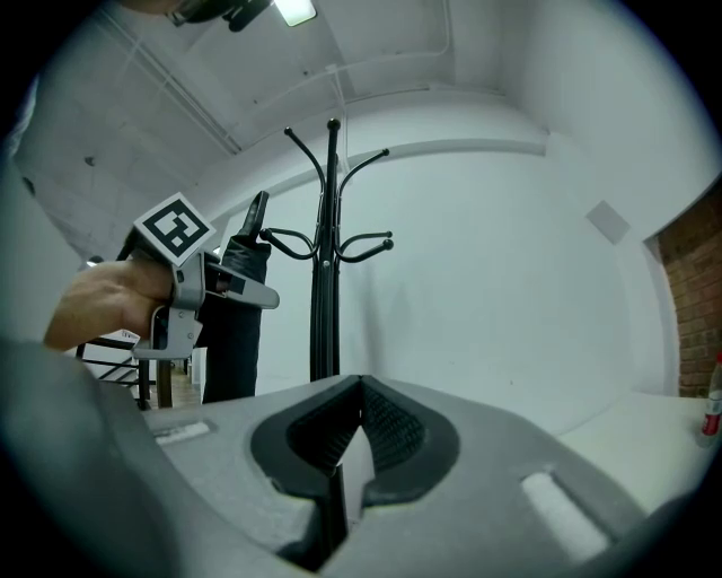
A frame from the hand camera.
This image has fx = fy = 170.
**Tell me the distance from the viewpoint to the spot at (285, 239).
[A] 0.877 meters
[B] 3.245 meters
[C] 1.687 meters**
[A]

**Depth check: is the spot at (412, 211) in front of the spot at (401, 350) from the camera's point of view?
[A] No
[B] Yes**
[A]

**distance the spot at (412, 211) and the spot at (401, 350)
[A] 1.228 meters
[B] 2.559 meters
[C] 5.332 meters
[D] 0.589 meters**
[D]

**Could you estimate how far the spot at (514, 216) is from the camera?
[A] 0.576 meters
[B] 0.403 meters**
[A]

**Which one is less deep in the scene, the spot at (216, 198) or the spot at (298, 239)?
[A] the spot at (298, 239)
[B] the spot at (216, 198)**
[A]

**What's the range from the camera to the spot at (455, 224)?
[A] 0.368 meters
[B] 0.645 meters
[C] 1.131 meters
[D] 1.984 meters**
[B]

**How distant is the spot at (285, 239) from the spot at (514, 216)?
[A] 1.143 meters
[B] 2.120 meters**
[A]

